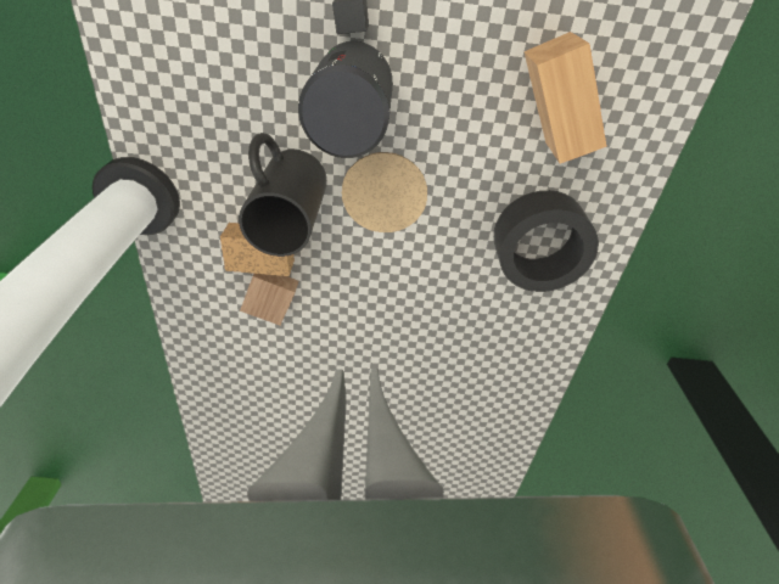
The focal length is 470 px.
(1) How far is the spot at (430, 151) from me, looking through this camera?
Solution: 50.9 centimetres
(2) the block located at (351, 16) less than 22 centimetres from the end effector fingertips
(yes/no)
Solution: no
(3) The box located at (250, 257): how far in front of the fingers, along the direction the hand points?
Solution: 36.7 centimetres
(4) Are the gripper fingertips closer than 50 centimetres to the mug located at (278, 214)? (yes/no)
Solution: yes
